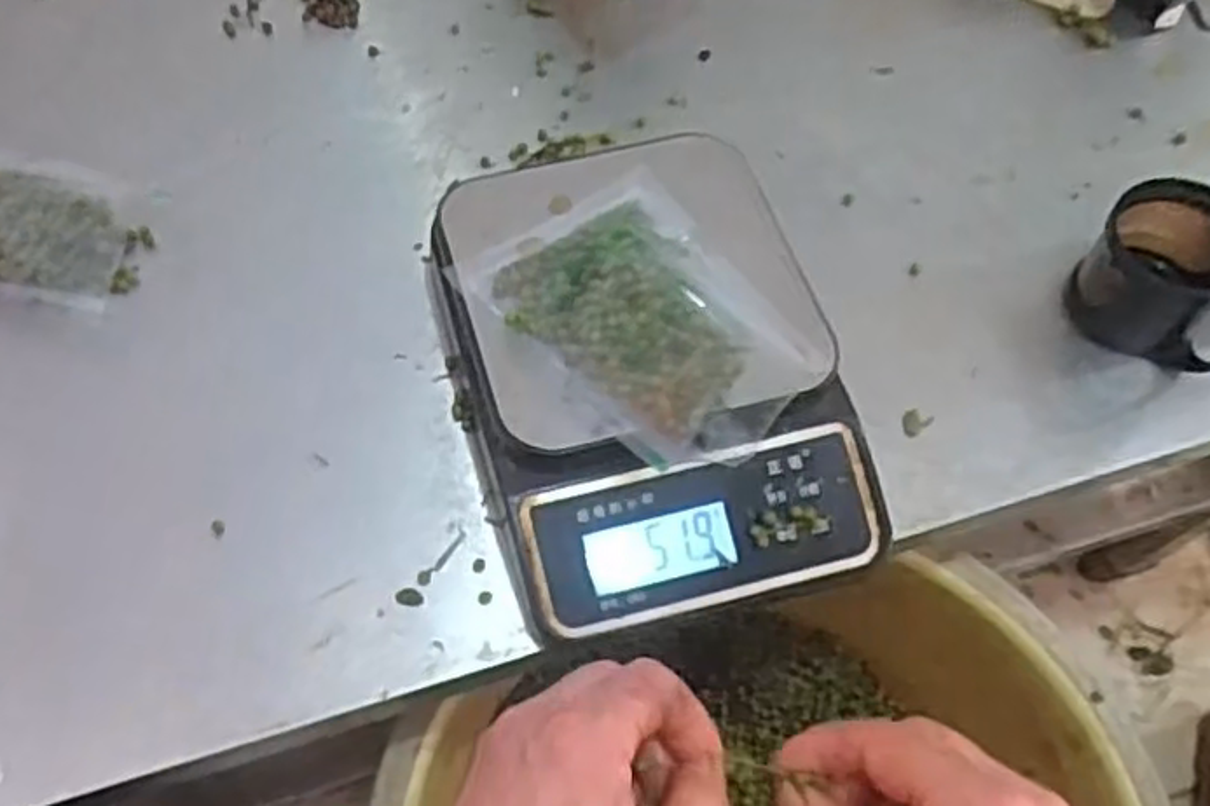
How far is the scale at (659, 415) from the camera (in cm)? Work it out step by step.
Endpoints: (591, 154), (717, 606)
Real size: about 20.3 cm
Size in pixels = sqrt((717 - 591)^2 + (606 - 154)^2) = 469 px
Focal length: about 1080 px
Distance = focal length * real size / size in pixels = 1080 * 20.3 / 469 = 46.7 cm
